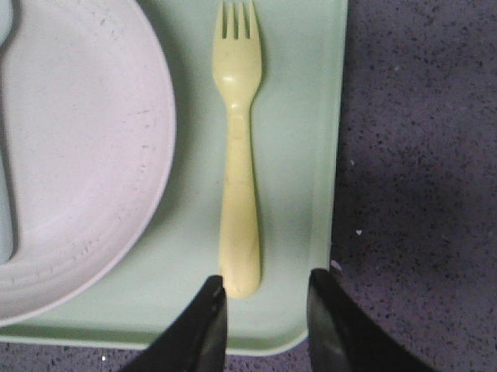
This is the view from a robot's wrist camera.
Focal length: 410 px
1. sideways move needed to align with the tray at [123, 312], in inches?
Should be 3 inches to the left.
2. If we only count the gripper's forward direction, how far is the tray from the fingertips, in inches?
About 3 inches.
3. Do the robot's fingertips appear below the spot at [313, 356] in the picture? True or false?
False.
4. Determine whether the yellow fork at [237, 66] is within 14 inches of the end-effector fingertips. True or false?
True
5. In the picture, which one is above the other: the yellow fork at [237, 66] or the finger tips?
In the picture, the yellow fork at [237, 66] is above the finger tips.
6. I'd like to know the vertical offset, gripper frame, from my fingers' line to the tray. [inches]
That's 3 inches down, gripper frame.
